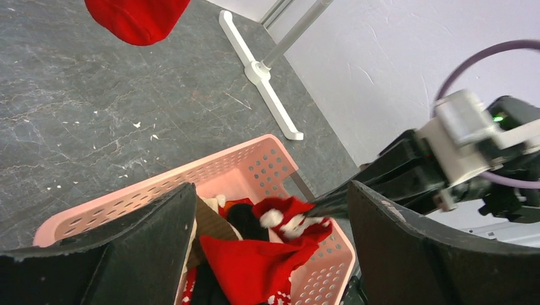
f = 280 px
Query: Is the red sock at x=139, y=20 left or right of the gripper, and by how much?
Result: Left 10.0 cm.
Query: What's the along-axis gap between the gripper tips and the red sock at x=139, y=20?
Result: 13.1 cm.
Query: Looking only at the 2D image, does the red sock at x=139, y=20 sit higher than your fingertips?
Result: Yes.
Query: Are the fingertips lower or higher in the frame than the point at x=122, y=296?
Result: Higher.
